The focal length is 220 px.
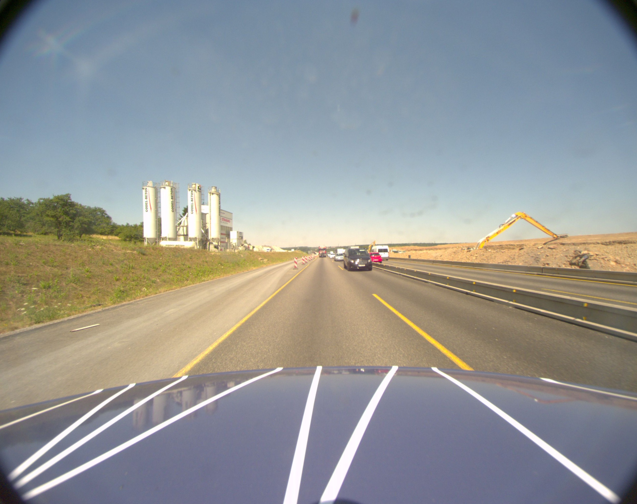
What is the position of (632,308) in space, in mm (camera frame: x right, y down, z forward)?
(8282, 1421, 5926)

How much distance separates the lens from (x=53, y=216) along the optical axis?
175 ft

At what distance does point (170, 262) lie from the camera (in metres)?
17.6

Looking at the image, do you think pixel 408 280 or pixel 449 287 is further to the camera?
pixel 408 280

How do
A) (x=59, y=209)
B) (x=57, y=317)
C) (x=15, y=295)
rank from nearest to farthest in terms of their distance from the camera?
1. (x=57, y=317)
2. (x=15, y=295)
3. (x=59, y=209)

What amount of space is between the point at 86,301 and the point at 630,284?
863 inches

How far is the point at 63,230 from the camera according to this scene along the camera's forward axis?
54478 mm

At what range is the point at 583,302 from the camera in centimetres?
660

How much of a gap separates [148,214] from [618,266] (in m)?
71.6

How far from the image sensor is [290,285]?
11.9 m

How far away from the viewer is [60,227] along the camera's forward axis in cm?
5493

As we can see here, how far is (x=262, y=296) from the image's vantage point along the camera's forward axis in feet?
29.1

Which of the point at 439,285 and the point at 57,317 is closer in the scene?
the point at 57,317

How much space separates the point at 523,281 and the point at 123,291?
64.4 feet

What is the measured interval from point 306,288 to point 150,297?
695cm

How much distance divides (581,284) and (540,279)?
1847mm

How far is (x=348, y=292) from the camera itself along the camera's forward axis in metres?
9.19

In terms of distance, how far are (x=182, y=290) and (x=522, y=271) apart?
1949 centimetres

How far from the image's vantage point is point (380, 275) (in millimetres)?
14861

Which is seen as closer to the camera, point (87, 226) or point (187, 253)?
point (187, 253)

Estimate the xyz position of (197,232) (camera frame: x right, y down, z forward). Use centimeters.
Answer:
(-2990, -532, 5454)

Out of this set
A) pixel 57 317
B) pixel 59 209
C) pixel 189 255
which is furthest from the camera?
pixel 59 209

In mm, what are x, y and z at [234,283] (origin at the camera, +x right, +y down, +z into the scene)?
(-5147, 1734, 13527)
